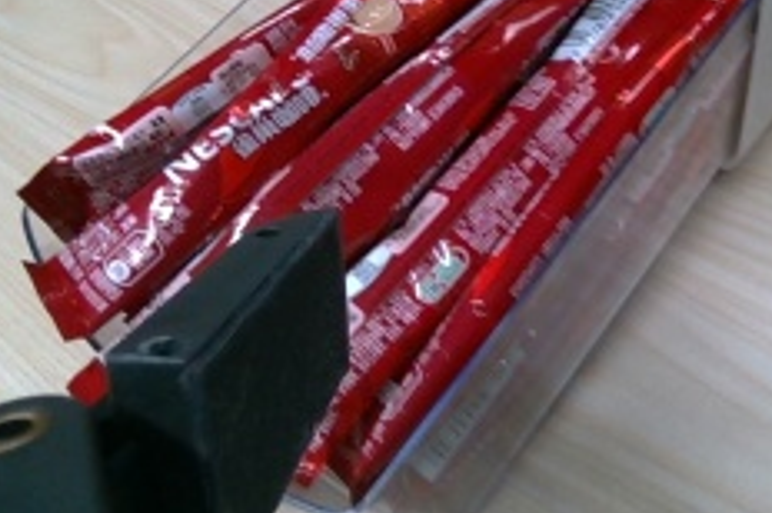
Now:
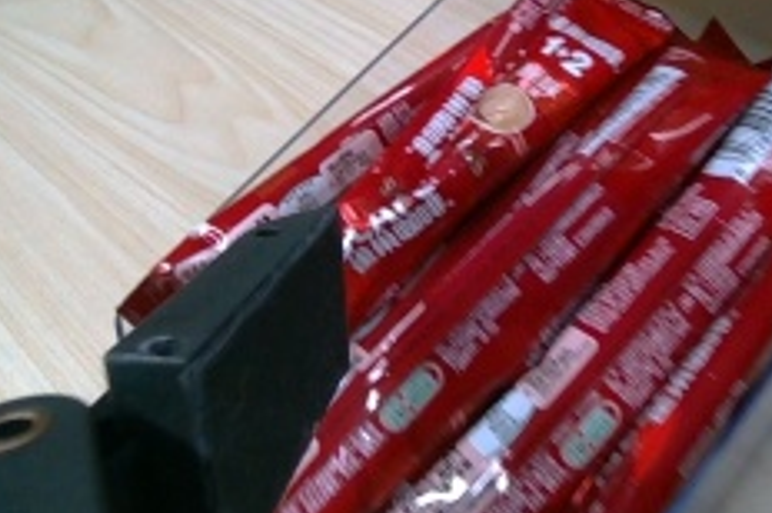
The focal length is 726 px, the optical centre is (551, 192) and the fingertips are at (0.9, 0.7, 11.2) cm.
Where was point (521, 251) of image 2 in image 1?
[379, 123]
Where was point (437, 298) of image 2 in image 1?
[302, 162]
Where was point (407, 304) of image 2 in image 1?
[275, 168]
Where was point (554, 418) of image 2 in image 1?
[409, 262]
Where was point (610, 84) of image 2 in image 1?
out of view
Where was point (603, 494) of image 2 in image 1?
[448, 317]
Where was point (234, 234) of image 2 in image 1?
[131, 133]
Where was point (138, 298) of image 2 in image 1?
[37, 184]
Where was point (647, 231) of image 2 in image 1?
[498, 109]
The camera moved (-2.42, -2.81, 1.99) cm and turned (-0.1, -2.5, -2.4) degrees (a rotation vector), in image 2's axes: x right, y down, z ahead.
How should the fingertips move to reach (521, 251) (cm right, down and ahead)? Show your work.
In image 1: (379, 123)
Lens distortion: small
Corrected for the turn = (379, 123) rotated by (0.1, 2.5, 2.4) degrees = (415, 116)
Disparity in y = 116 - 251 = -135 px
Pixels from centre = 116 - 192 = -76 px
Depth = (focal length * move down - pixels from centre * move ahead) / disparity = (726 * (-2.81) - (-76) * 1.99) / (-135) = (-2040.06 - (-151.24)) / (-135) = -1888.82 / (-135) = 14.0 cm
Right of the camera = (x - centre x) * depth / focal length = (521 - 551) * 14.0 / 726 = -0.6 cm
Down from the camera = (y - centre y) * depth / focal length = (251 - 192) * 14.0 / 726 = 1.1 cm
From the fingertips = (right, down, depth) - fingertips = (-0.6, 1.1, 14.0) - (0.9, 0.7, 11.2) = (-1.5, 0.4, 2.8) cm
Between the fingers? no
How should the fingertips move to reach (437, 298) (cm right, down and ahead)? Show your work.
In image 1: (302, 162)
Lens distortion: small
Corrected for the turn = (302, 162) rotated by (0.1, 2.5, 2.4) degrees = (338, 152)
Disparity in y = 152 - 298 = -146 px
Pixels from centre = 152 - 192 = -40 px
Depth = (focal length * move down - pixels from centre * move ahead) / disparity = (726 * (-2.81) - (-40) * 1.99) / (-146) = (-2040.06 - (-79.6)) / (-146) = -1960.46 / (-146) = 13.4 cm
Right of the camera = (x - centre x) * depth / focal length = (437 - 551) * 13.4 / 726 = -2.1 cm
Down from the camera = (y - centre y) * depth / focal length = (298 - 192) * 13.4 / 726 = 2.0 cm
From the fingertips = (right, down, depth) - fingertips = (-2.1, 2.0, 13.4) - (0.9, 0.7, 11.2) = (-3.0, 1.3, 2.2) cm
Between the fingers? no
